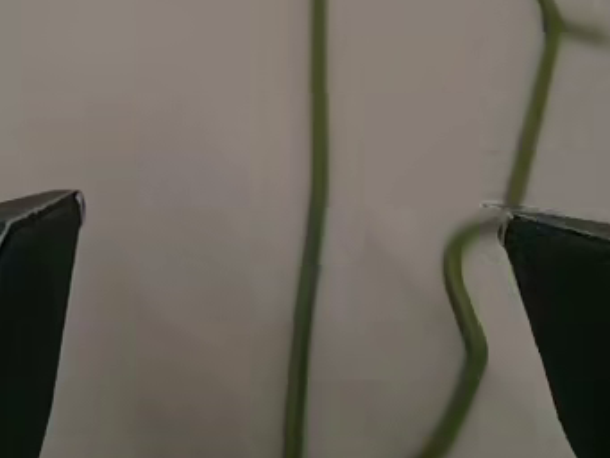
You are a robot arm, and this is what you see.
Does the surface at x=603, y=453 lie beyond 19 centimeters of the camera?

no

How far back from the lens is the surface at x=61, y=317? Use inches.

That's 3.6 inches.

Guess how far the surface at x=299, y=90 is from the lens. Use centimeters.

Its depth is about 17.6 centimeters.

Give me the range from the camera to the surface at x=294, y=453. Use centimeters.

I'd estimate 14.4 centimeters.

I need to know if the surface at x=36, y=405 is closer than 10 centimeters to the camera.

yes

